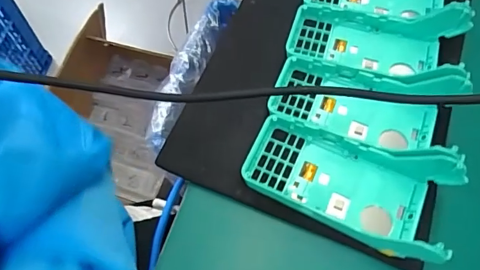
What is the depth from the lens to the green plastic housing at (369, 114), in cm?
39.4
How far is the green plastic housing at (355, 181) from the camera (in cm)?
35.5
